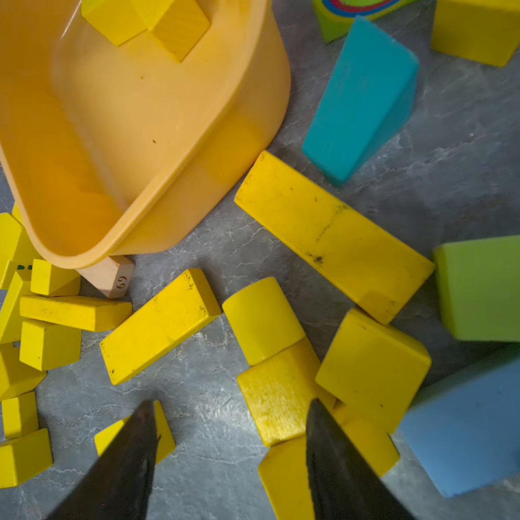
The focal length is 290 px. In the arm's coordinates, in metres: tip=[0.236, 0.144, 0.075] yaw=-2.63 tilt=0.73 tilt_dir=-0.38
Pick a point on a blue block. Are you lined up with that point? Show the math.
Blue block: pixel (512, 423)
Spot straight below the gripper: (268, 386)
Offset right in the image ≈ 0.081 m
Offset up in the image ≈ -0.002 m
Image right, in the arm's axes = (cos(yaw), sin(yaw)) = (cos(-2.63), sin(-2.63)) = (-0.872, -0.490)
Image up, in the arm's axes = (-sin(yaw), cos(yaw)) = (0.490, -0.872)
Move = offset right × image right + offset up × image up = 0.081 × (-0.872, -0.490) + (-0.002) × (0.490, -0.872) = (-0.072, -0.038) m
New position = tip + move = (0.236, 0.144) + (-0.072, -0.038) = (0.164, 0.106) m
Distance to move = √((-0.072)² + (-0.038)²) = 0.081 m
Lined up (within 0.02 m)? 0.081 ≥ 0.02, so no
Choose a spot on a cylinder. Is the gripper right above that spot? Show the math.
Cylinder: pixel (263, 317)
Spot straight below the gripper: (268, 386)
Offset right in the image ≈ -0.005 m
Offset up in the image ≈ 0.027 m
Image right, in the arm's axes = (cos(yaw), sin(yaw)) = (cos(-2.63), sin(-2.63)) = (-0.872, -0.490)
Image up, in the arm's axes = (-sin(yaw), cos(yaw)) = (0.490, -0.872)
Move = offset right × image right + offset up × image up = -0.005 × (-0.872, -0.490) + 0.027 × (0.490, -0.872) = (0.018, -0.021) m
New position = tip + move = (0.236, 0.144) + (0.018, -0.021) = (0.254, 0.123) m
Distance to move = √(0.018² + (-0.021)²) = 0.028 m
Lined up (within 0.02 m)? 0.028 ≥ 0.02, so no
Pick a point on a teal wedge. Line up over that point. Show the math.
Teal wedge: pixel (358, 98)
Spot straight below the gripper: (268, 386)
Offset right in the image ≈ 0.038 m
Offset up in the image ≈ 0.109 m
Image right, in the arm's axes = (cos(yaw), sin(yaw)) = (cos(-2.63), sin(-2.63)) = (-0.872, -0.490)
Image up, in the arm's axes = (-sin(yaw), cos(yaw)) = (0.490, -0.872)
Move = offset right × image right + offset up × image up = 0.038 × (-0.872, -0.490) + 0.109 × (0.490, -0.872) = (0.020, -0.114) m
New position = tip + move = (0.236, 0.144) + (0.020, -0.114) = (0.256, 0.030) m
Distance to move = √(0.020² + (-0.114)²) = 0.116 m
Lined up before the move (within 0.02 m)? 0.116 ≥ 0.02, so no
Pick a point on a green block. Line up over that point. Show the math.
Green block: pixel (506, 287)
Spot straight below the gripper: (268, 386)
Offset right in the image ≈ 0.078 m
Offset up in the image ≈ 0.040 m
Image right, in the arm's axes = (cos(yaw), sin(yaw)) = (cos(-2.63), sin(-2.63)) = (-0.872, -0.490)
Image up, in the arm's axes = (-sin(yaw), cos(yaw)) = (0.490, -0.872)
Move = offset right × image right + offset up × image up = 0.078 × (-0.872, -0.490) + 0.040 × (0.490, -0.872) = (-0.048, -0.073) m
New position = tip + move = (0.236, 0.144) + (-0.048, -0.073) = (0.188, 0.071) m
Distance to move = √((-0.048)² + (-0.073)²) = 0.087 m
Lined up before the move (within 0.02 m)? 0.087 ≥ 0.02, so no
